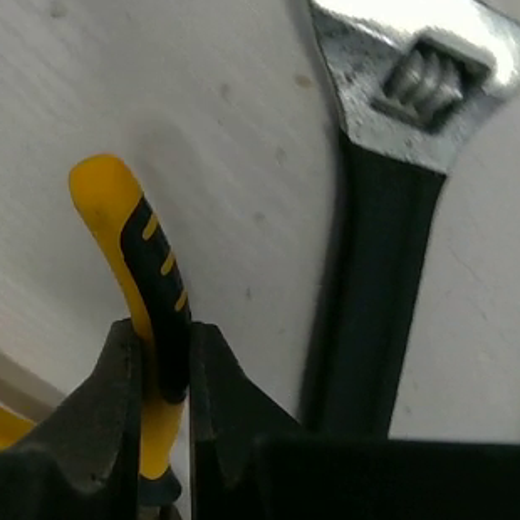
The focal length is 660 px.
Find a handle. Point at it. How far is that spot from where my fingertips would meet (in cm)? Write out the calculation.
Where the fingertips would meet: at (163, 340), depth ~ 14.9 cm
Handle: at (386, 207), depth ~ 13.6 cm
Ahead = object depth - fingertip depth = 13.6 - 14.9 = -1.3 cm
Right of the fingertips ~ 4.6 cm
Down from the fingertips ~ -2.9 cm
Total distance = sqrt(ahead**2 + right**2 + down**2) = sqrt((-1.3)**2 + 4.6**2 + (-2.9)**2) = 5.6 cm
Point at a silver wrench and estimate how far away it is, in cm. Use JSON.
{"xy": [423, 59], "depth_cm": 12.0}
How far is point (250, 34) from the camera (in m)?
0.126
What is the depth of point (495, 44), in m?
0.117
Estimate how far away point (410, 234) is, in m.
0.139
